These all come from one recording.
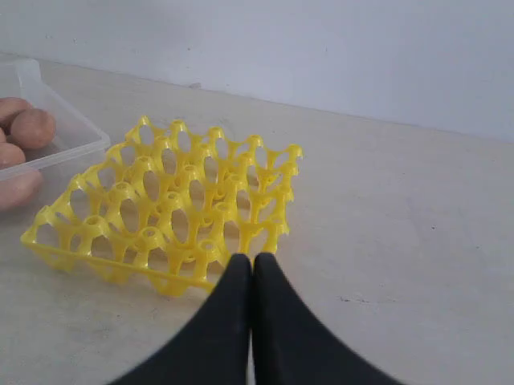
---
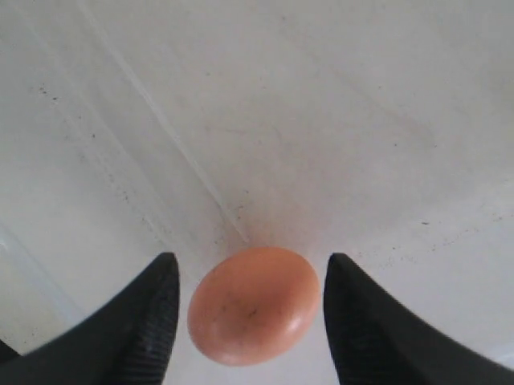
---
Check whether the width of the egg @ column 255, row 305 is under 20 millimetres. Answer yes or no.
No.
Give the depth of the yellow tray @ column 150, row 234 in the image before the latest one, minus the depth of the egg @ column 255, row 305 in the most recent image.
186 millimetres.
